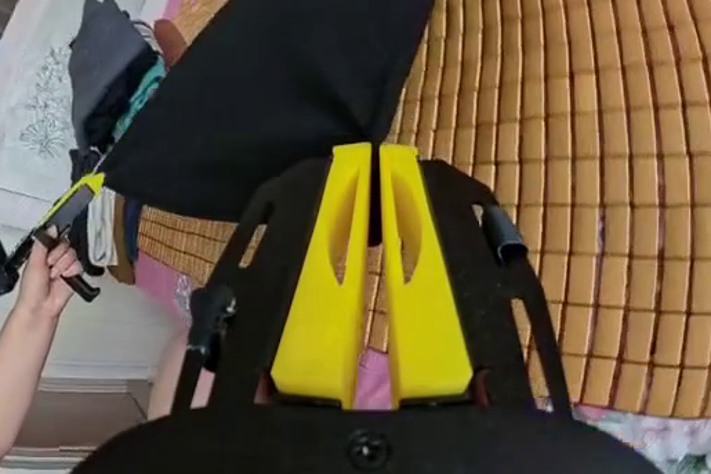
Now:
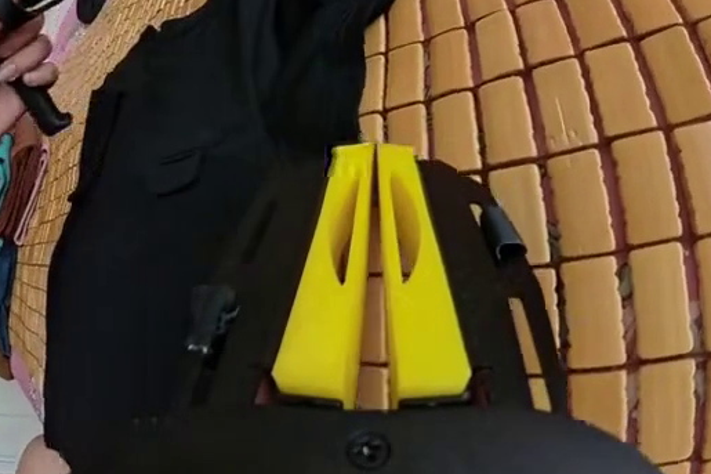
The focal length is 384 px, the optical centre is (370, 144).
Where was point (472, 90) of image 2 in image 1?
[672, 66]
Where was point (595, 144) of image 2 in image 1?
out of view
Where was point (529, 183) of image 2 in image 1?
[702, 116]
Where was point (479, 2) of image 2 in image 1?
[674, 15]
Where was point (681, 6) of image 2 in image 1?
out of view
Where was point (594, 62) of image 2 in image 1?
out of view
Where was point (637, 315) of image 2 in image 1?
out of view
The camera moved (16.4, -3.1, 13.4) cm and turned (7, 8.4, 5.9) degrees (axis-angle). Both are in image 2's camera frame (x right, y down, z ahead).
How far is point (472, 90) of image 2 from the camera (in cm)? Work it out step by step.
In image 1: (672, 66)
Lens distortion: too large to triangulate
Estimated depth ≈ 17.6 cm
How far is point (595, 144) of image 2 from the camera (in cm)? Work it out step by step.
In image 1: out of view, so can't triangulate
Estimated depth ≈ 13.4 cm
